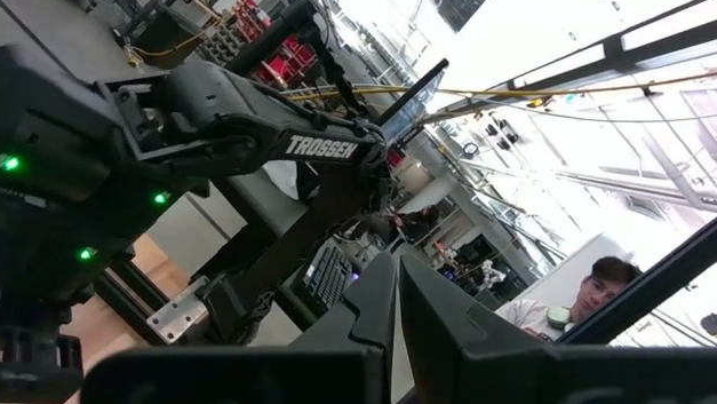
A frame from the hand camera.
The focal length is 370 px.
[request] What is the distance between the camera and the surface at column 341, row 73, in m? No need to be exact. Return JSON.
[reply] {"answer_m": 1.01}
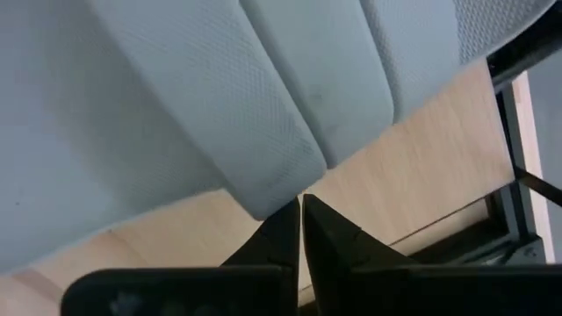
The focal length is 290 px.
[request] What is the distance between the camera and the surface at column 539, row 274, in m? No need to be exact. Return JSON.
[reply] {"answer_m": 0.04}
